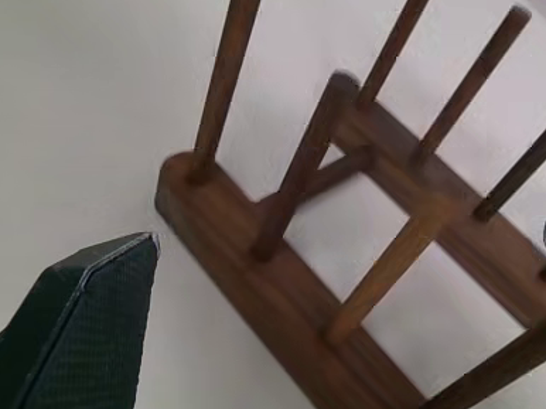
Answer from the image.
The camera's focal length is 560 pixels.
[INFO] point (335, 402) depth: 18 cm
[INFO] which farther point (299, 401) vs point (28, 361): Point (299, 401)
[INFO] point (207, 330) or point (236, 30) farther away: Point (207, 330)
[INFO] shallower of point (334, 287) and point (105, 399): Point (105, 399)
